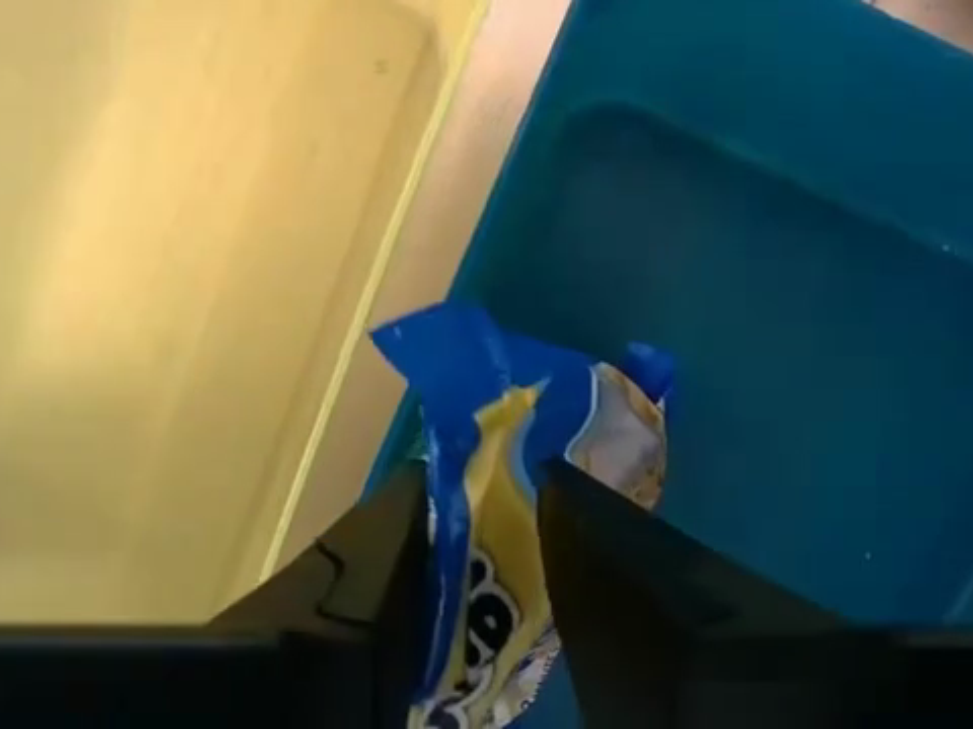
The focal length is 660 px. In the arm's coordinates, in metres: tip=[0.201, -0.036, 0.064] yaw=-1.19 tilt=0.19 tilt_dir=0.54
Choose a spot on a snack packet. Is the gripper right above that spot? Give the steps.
Snack packet: at (487, 531)
Going straight down, the gripper lands at: (488, 485)
Error right in the image ~ -0.001 m
Error up in the image ~ -0.001 m
Image right, in the arm's axes = (cos(yaw), sin(yaw)) = (cos(-1.19), sin(-1.19)) = (0.372, -0.928)
Image up, in the arm's axes = (-sin(yaw), cos(yaw)) = (0.928, 0.372)
Move = error right * image right + error up * image up = -0.001 * (0.372, -0.928) + (-0.001) * (0.928, 0.372) = (-0.001, 0.001) m
Goal = tip + move = (0.201, -0.036) + (-0.001, 0.001) = (0.200, -0.035) m
Length of the move = sqrt((-0.001)**2 + 0.001**2) = 0.001 m
Lined up (within 0.02 m)? 0.001 < 0.02, so yes
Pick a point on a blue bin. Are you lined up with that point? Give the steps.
Blue bin: at (787, 385)
Going straight down, the gripper lands at: (488, 485)
Error right in the image ~ 0.089 m
Error up in the image ~ 0.002 m
Image right, in the arm's axes = (cos(yaw), sin(yaw)) = (cos(-1.19), sin(-1.19)) = (0.372, -0.928)
Image up, in the arm's axes = (-sin(yaw), cos(yaw)) = (0.928, 0.372)
Move = error right * image right + error up * image up = 0.089 * (0.372, -0.928) + 0.002 * (0.928, 0.372) = (0.035, -0.082) m
Goal = tip + move = (0.201, -0.036) + (0.035, -0.082) = (0.236, -0.118) m
Length of the move = sqrt(0.035**2 + (-0.082)**2) = 0.089 m
Lined up (within 0.02 m)? 0.089 >= 0.02, so no
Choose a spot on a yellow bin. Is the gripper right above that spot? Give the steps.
Yellow bin: at (120, 264)
Going straight down, the gripper lands at: (488, 485)
Error right in the image ~ -0.101 m
Error up in the image ~ 0.037 m
Image right, in the arm's axes = (cos(yaw), sin(yaw)) = (cos(-1.19), sin(-1.19)) = (0.372, -0.928)
Image up, in the arm's axes = (-sin(yaw), cos(yaw)) = (0.928, 0.372)
Move = error right * image right + error up * image up = -0.101 * (0.372, -0.928) + 0.037 * (0.928, 0.372) = (-0.003, 0.107) m
Goal = tip + move = (0.201, -0.036) + (-0.003, 0.107) = (0.198, 0.071) m
Length of the move = sqrt((-0.003)**2 + 0.107**2) = 0.107 m
Lined up (within 0.02 m)? 0.107 >= 0.02, so no
